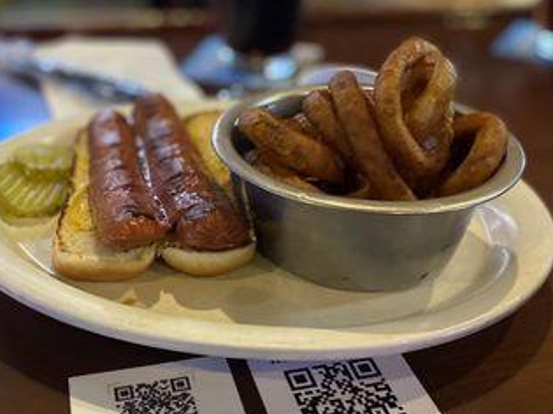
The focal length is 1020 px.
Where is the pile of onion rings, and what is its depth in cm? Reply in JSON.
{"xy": [383, 134], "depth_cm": 44.6}
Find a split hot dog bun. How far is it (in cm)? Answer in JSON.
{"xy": [136, 260], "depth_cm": 47.4}
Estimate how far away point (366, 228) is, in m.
0.442
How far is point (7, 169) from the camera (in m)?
0.538
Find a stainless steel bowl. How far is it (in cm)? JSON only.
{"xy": [350, 223], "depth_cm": 44.2}
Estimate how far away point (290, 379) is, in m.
0.440
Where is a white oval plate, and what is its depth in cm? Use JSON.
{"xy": [257, 288], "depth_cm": 47.9}
